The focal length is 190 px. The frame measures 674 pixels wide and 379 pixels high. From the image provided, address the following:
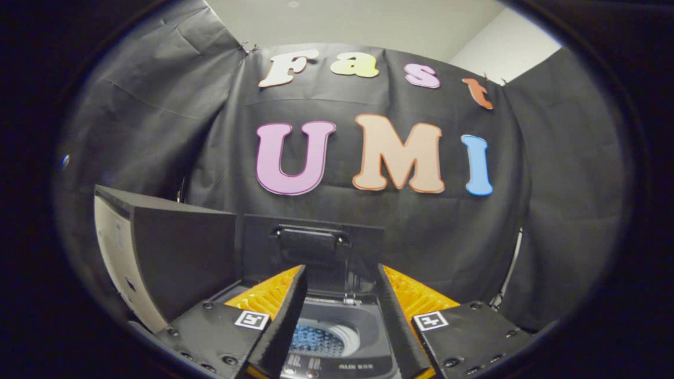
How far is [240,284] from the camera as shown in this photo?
395 millimetres

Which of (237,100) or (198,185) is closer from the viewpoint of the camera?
(198,185)

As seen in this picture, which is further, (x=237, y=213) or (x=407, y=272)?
(x=237, y=213)

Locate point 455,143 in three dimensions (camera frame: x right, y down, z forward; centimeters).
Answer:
(45.0, -20.6, 61.7)

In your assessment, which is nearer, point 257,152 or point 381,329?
point 381,329

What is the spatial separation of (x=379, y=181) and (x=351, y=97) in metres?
0.39

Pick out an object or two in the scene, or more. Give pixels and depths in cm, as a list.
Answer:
- moulded handle (312, 246): 40.0 cm

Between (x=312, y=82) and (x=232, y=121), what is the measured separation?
398 millimetres

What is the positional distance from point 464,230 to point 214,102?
1184 millimetres

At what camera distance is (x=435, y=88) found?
0.67 m

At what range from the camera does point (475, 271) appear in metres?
0.55

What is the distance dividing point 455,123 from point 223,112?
100.3 centimetres

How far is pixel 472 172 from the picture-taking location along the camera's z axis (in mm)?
601

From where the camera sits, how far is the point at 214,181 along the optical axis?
67.4cm

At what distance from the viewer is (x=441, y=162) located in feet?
2.00

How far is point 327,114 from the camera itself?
646 millimetres

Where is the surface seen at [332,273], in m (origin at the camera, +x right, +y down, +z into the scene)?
(-0.012, 0.221, 0.403)

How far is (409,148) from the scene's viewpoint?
23.77 inches
